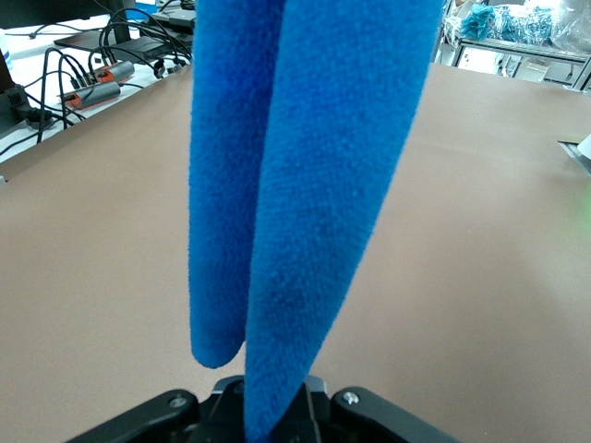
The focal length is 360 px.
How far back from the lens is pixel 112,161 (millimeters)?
537 mm

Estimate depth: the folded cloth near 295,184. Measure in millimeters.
74 mm

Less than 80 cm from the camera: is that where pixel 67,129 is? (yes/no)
Yes

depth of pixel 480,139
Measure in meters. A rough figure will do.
0.79 m

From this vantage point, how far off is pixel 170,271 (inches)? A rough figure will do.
15 in

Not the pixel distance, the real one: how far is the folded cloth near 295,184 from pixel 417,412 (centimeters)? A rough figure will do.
28 cm

